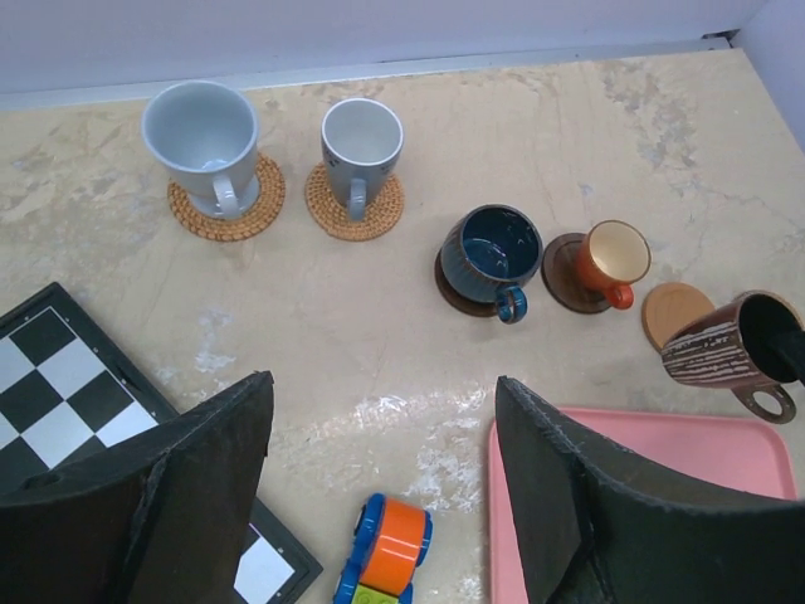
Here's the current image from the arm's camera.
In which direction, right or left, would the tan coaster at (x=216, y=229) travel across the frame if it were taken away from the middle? Left.
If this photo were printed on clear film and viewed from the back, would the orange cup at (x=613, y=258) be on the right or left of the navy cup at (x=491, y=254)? Left.
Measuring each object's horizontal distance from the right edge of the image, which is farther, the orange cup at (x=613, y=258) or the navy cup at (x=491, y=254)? The navy cup.
